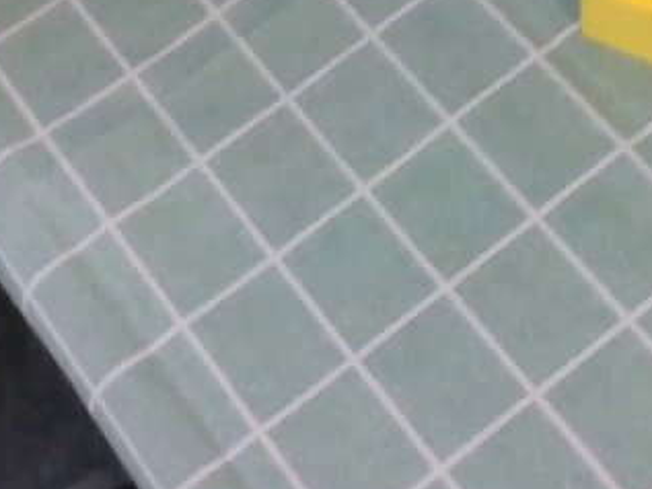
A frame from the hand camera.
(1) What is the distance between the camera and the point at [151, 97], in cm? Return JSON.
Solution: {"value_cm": 49.3}
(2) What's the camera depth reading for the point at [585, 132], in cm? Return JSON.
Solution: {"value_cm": 45.3}
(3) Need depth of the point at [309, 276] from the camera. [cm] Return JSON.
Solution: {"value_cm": 45.8}
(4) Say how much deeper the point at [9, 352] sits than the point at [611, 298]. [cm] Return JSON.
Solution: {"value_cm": 89.5}
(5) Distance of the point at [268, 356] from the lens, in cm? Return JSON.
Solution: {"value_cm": 45.1}
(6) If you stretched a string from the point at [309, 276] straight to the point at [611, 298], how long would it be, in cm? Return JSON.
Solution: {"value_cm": 11.0}
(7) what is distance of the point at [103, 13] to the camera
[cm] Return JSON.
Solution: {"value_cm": 51.0}
